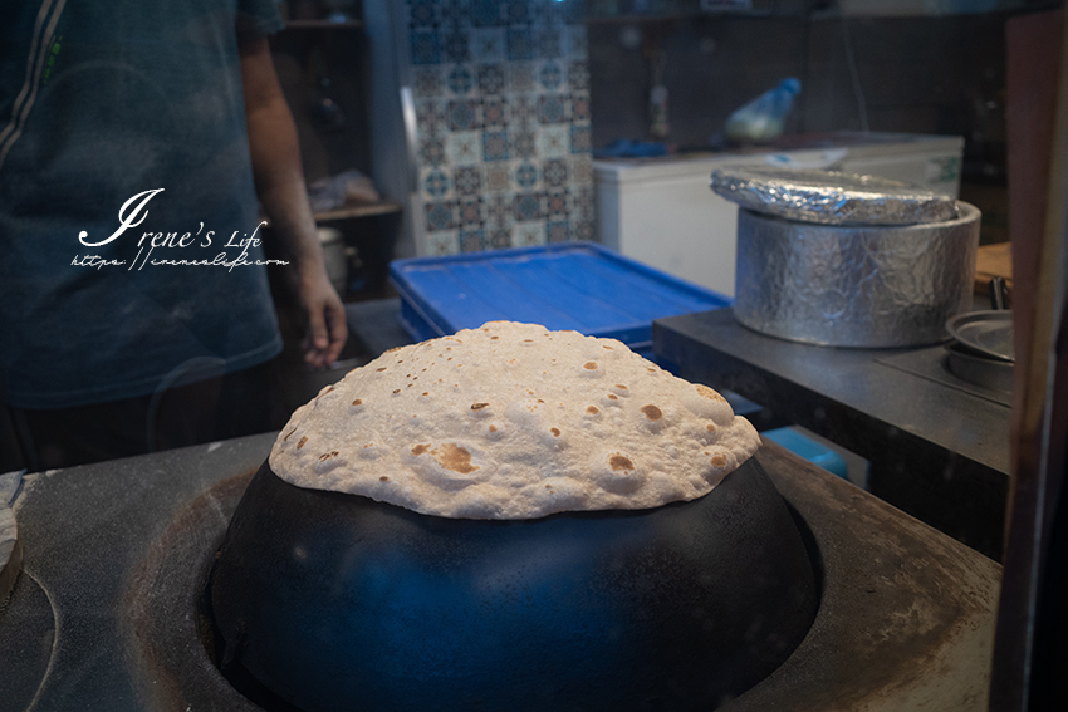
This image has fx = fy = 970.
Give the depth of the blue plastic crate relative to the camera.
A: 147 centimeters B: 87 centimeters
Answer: A
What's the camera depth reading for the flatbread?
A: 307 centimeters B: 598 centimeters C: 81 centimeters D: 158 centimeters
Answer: C
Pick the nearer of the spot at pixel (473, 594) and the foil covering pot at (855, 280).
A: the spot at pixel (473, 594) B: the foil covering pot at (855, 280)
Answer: A
